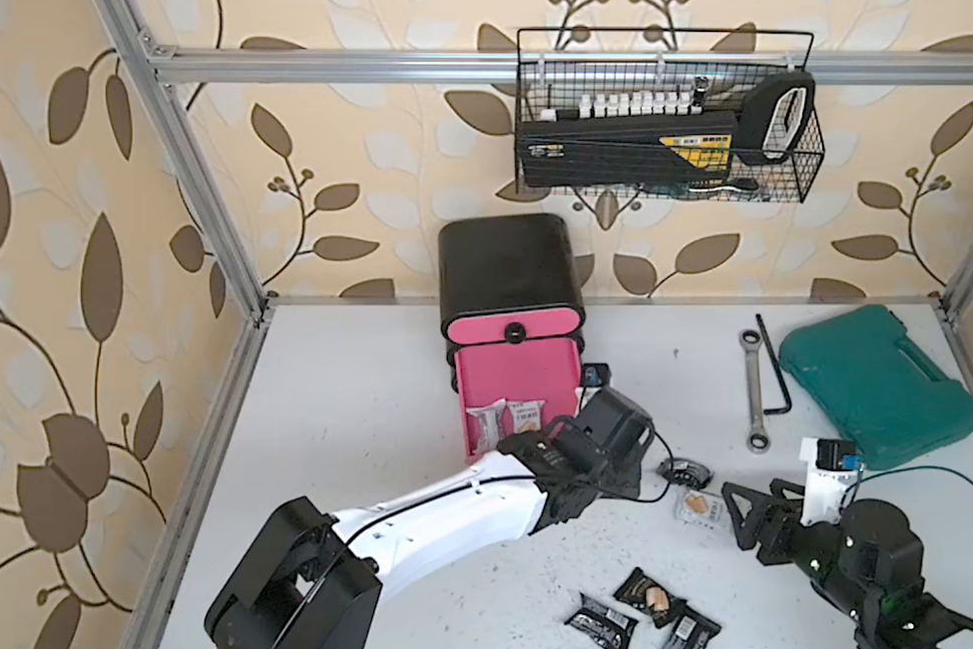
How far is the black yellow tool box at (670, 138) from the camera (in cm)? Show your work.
Real span ≈ 10.8 cm
Endpoints: (664, 90), (675, 185)
Span in pixels = √((675 − 664)² + (185 − 90)²) = 96 px
Focal length ≈ 730 px
Depth = focal length × real span ÷ span in pixels = 730 × 10.8 ÷ 96 = 82.1 cm
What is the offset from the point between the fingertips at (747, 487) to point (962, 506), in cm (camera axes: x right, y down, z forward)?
17.3, -0.3, -14.0
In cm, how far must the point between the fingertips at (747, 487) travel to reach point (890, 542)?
22.6
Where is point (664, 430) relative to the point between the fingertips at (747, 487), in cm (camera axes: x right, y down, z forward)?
-6.7, -5.0, 21.7
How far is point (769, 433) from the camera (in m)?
1.063
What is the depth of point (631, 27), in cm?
91.0
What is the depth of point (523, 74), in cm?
92.2
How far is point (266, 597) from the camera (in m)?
0.481
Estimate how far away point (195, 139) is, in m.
1.040
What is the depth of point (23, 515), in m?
0.751
